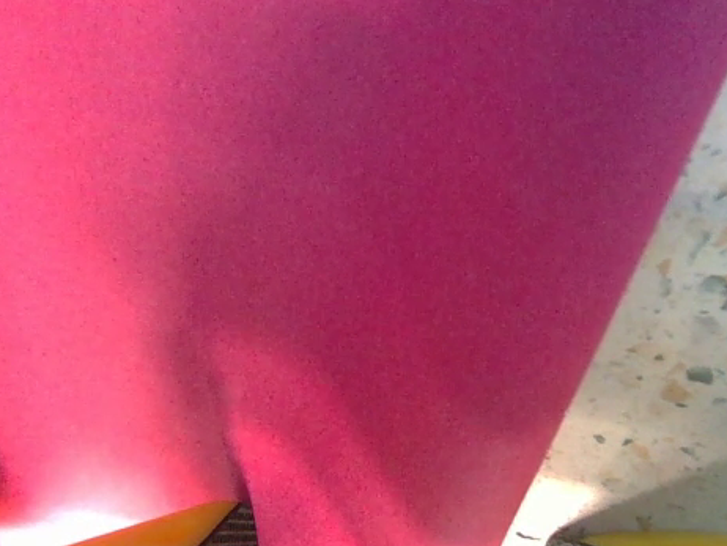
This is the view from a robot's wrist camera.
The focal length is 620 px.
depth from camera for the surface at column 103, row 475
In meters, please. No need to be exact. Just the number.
0.10
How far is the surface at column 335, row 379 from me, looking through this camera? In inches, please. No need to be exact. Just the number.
3
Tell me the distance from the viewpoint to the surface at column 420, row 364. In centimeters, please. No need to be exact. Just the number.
7
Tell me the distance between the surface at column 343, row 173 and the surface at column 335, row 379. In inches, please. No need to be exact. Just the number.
1
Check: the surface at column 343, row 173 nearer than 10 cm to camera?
yes
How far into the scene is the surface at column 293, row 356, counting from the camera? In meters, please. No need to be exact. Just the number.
0.08
